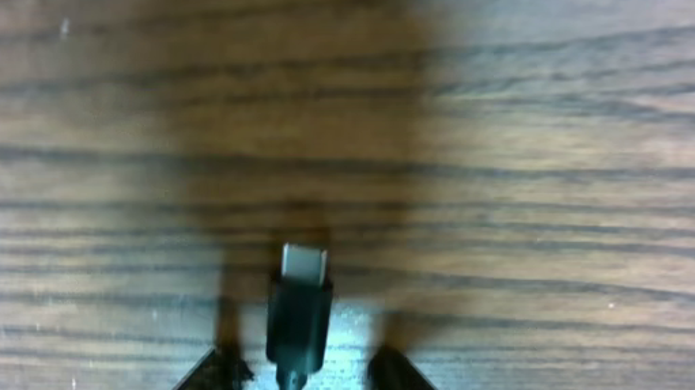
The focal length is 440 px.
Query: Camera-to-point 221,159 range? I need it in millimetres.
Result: Roughly 78 mm from the viewpoint.
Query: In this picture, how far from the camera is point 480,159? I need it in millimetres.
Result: About 81 mm.
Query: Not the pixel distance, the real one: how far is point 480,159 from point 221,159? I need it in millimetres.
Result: Approximately 47 mm.
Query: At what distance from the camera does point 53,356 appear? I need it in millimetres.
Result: Close to 92 mm.
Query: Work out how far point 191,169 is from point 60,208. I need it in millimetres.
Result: Close to 27 mm.
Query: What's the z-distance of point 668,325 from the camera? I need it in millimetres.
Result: Maybe 96 mm.
